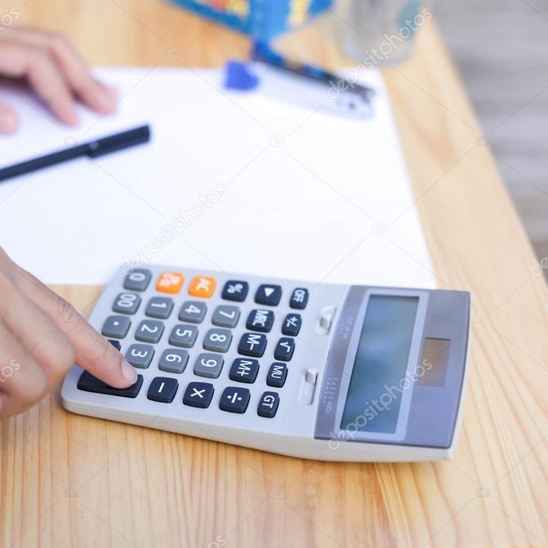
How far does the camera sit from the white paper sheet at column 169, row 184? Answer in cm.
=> roughly 66.4 centimeters
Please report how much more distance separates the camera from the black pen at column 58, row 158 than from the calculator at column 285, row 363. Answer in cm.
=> roughly 12.6 centimeters
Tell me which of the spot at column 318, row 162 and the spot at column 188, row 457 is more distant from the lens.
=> the spot at column 318, row 162
